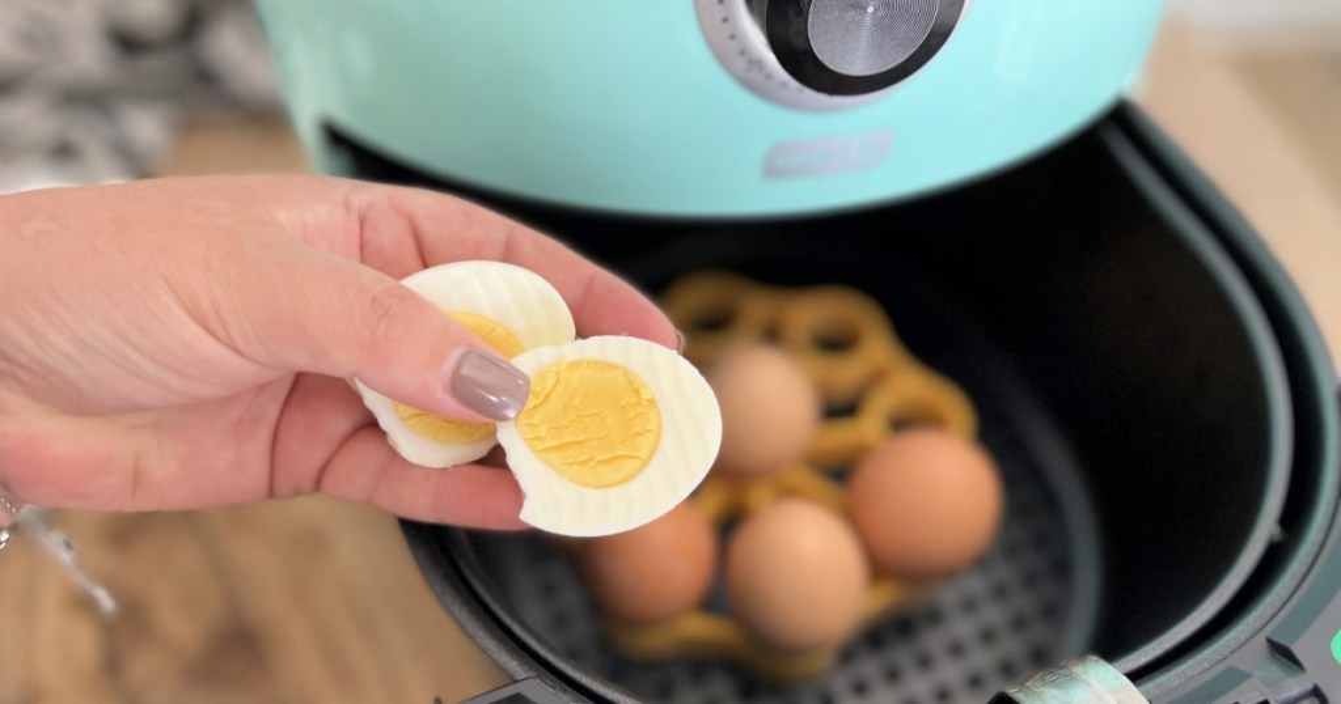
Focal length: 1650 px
What would you say the width of the halved hard boiled egg at (608, 433) is? No need to be exact. Tell me briefly.

Close to 5 centimetres.

Before the grasp: does the brown egg at (796, 576) fit within a 7.4 centimetres grip aperture? Reply YES or NO.

YES

Before I do anything, I need to know how wide the tan silicone egg rack is. No need to be exact. Tell me briefly.

Just about 13 centimetres.

Compute the norm of the vector from the tan silicone egg rack at (841, 440) to the brown egg at (796, 576). No need to be exact. Tell me briefly.

Around 7 centimetres, point to point.

